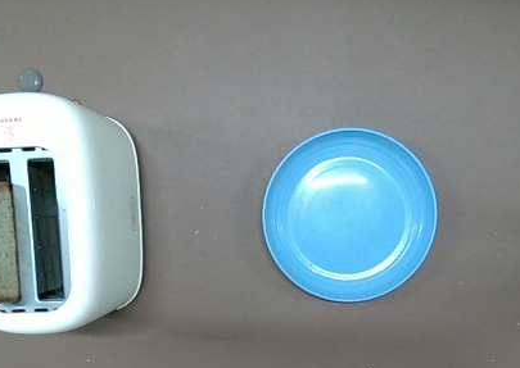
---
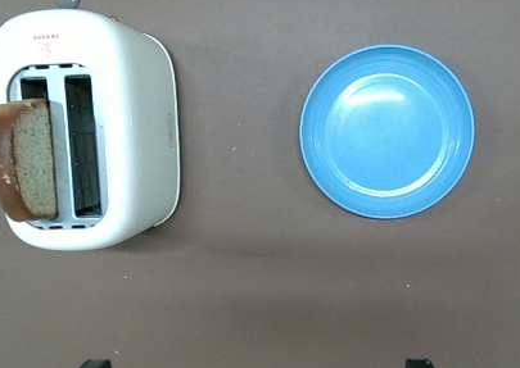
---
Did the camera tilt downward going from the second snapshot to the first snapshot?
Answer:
no
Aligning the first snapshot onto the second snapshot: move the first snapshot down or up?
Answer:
up
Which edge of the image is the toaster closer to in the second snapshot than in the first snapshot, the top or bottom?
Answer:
top
